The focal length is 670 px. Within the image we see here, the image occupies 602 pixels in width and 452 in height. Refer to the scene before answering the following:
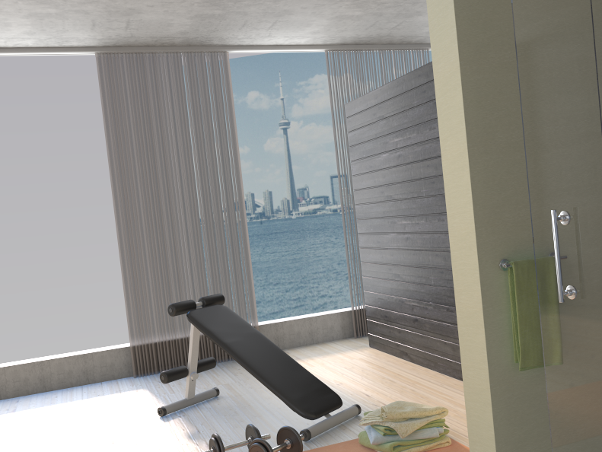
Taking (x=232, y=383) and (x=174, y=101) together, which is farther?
(x=174, y=101)

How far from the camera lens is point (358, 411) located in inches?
156

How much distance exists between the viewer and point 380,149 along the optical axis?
5309 millimetres

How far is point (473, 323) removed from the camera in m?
2.65

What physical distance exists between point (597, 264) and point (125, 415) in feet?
11.5

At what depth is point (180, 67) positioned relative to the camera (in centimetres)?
592

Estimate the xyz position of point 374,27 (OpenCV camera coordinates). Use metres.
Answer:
(0.63, -1.71, 5.85)

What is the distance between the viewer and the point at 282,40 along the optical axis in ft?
19.7

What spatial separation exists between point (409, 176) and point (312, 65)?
31.5 meters

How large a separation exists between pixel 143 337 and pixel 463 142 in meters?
3.97

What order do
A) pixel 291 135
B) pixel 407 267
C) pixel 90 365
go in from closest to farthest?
pixel 407 267 → pixel 90 365 → pixel 291 135

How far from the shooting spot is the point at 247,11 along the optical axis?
5.06 meters

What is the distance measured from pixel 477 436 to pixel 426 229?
7.20 ft

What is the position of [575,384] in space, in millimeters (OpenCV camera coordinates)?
(897, 518, 2151)

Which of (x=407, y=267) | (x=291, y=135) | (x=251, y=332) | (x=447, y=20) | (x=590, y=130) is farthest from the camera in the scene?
(x=291, y=135)

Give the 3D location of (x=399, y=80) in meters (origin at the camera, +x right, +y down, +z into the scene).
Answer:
(0.72, -1.05, 4.88)

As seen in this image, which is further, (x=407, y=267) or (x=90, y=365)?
(x=90, y=365)

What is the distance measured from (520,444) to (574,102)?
4.53 feet

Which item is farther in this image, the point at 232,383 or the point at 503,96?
the point at 232,383

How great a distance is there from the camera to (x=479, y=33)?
8.50ft

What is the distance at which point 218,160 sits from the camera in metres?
6.00

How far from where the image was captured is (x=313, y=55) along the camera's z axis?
116 ft

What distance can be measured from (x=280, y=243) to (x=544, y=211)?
3395cm
